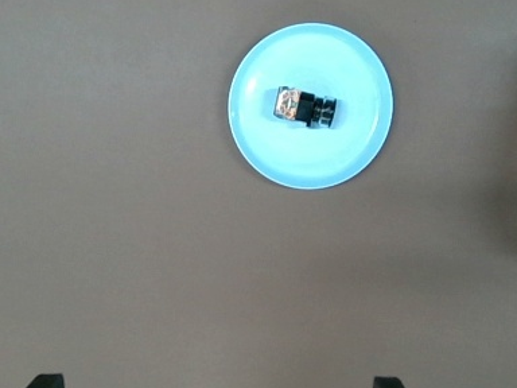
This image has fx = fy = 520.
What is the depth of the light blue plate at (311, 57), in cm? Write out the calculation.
Actual span ≈ 18.5 cm
Edges: (252, 164), (369, 47)
Apparent span = √((369 - 252)² + (164 - 47)²) = 165 px
Depth = focal length × actual span / apparent span = 520 × 18.5 / 165 = 58.3 cm
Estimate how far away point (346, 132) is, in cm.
60.6
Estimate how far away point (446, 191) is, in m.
0.616
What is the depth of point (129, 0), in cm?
60.2
